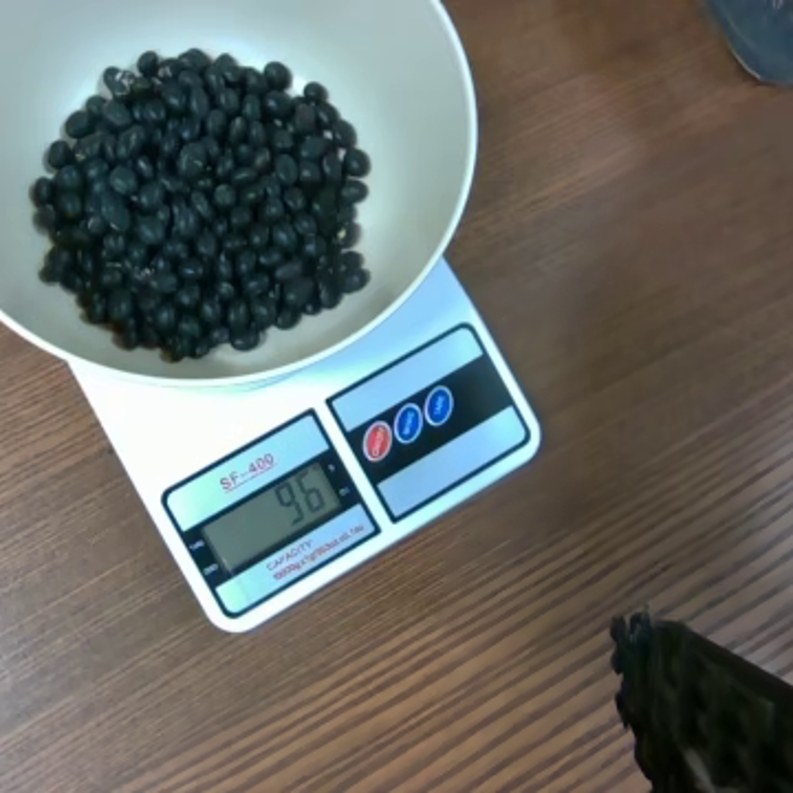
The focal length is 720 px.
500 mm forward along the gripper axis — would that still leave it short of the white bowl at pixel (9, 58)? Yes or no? No.
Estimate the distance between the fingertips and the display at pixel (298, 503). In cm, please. About 18.4 cm.
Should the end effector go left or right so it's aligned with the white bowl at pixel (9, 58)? Left.
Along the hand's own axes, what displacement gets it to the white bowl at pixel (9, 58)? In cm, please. Left 9.9 cm, then up 7.0 cm, then forward 19.5 cm.
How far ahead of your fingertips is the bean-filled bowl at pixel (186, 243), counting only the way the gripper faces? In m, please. About 0.184 m.
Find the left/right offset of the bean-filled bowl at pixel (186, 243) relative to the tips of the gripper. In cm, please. Left 4.2 cm.
